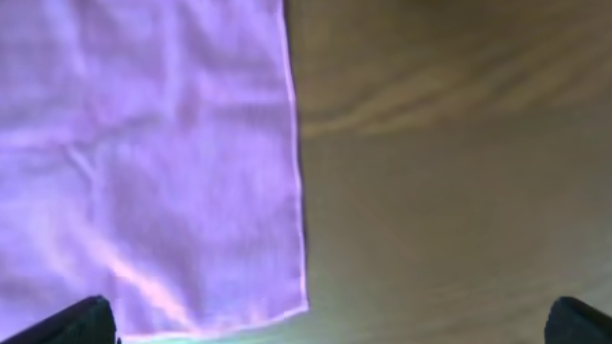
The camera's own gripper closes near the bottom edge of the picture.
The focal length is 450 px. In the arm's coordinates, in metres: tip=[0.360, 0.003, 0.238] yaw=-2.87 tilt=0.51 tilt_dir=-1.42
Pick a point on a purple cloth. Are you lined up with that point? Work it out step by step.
Purple cloth: at (94, 146)
Going straight down, the gripper lands at: (303, 240)
Error right in the image ≈ -0.153 m
Error up in the image ≈ 0.067 m
Image right, in the arm's axes = (cos(yaw), sin(yaw)) = (cos(-2.87), sin(-2.87)) = (-0.963, -0.268)
Image up, in the arm's axes = (-sin(yaw), cos(yaw)) = (0.268, -0.963)
Move = error right × image right + error up × image up = -0.153 × (-0.963, -0.268) + 0.067 × (0.268, -0.963) = (0.165, -0.024) m
Goal = tip + move = (0.360, 0.003) + (0.165, -0.024) = (0.525, -0.021) m
Distance to move = √(0.165² + (-0.024)²) = 0.167 m
Lined up (within 0.02 m)? 0.167 ≥ 0.02, so no
